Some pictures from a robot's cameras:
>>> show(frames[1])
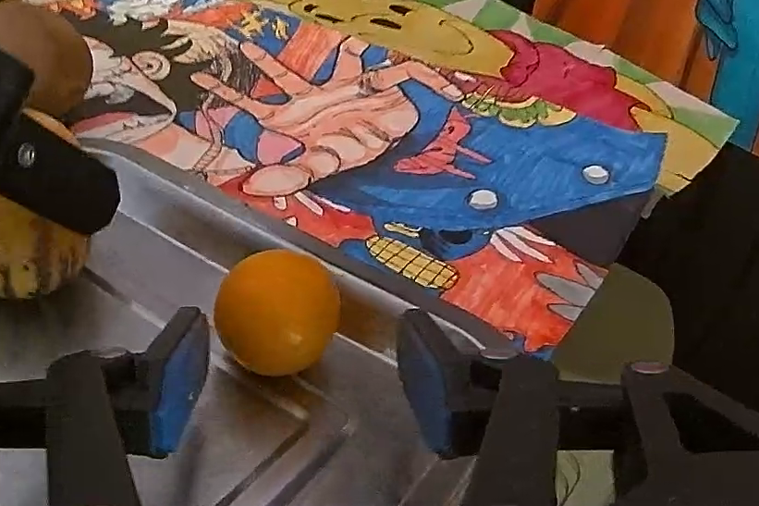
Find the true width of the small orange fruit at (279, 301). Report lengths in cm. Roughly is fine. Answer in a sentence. Side to side, the width of the small orange fruit at (279, 301) is about 3 cm.
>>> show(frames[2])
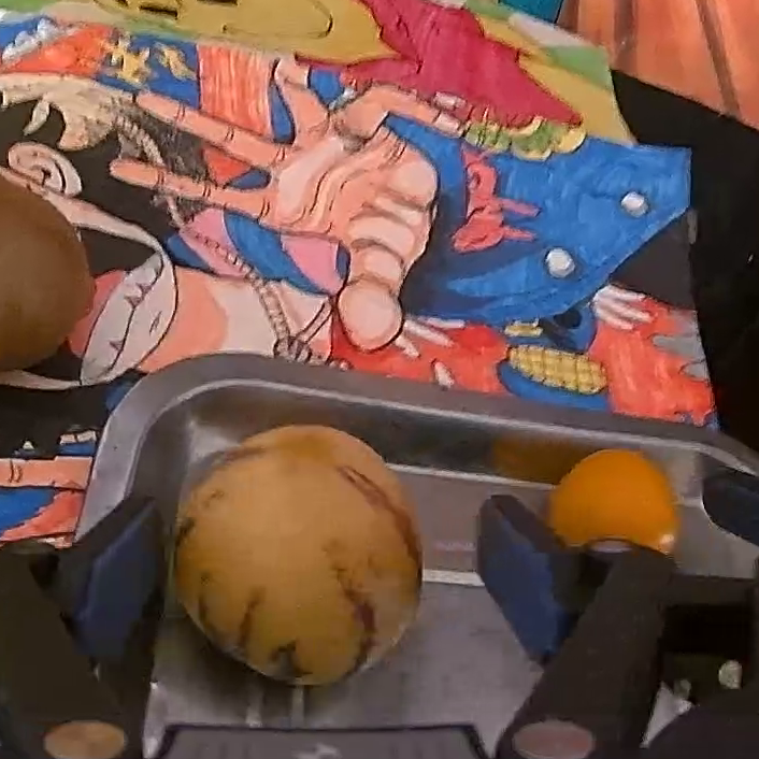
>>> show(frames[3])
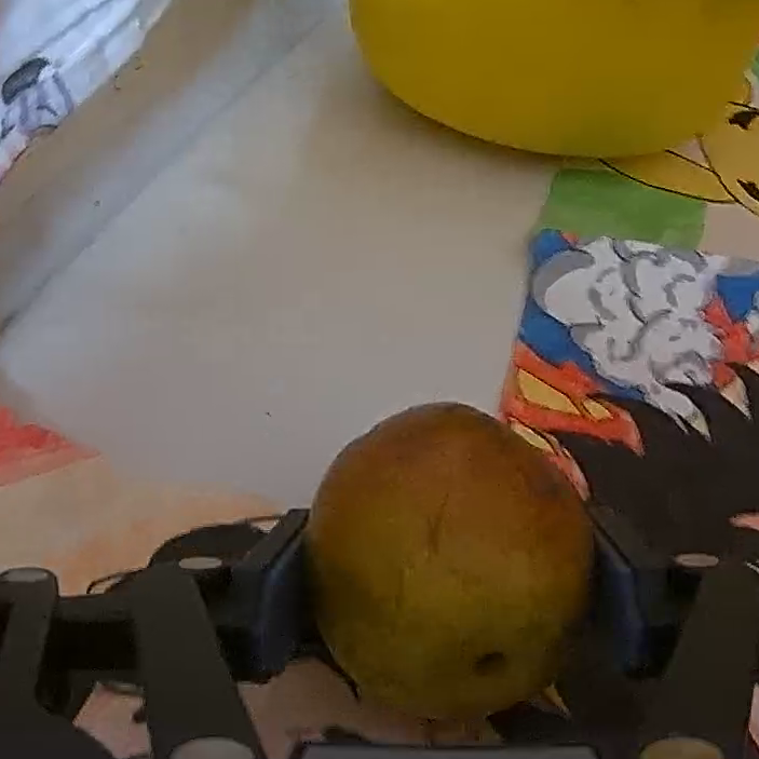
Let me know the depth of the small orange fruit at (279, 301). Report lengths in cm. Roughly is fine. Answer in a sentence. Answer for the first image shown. The range from the camera to the small orange fruit at (279, 301) is 17 cm.
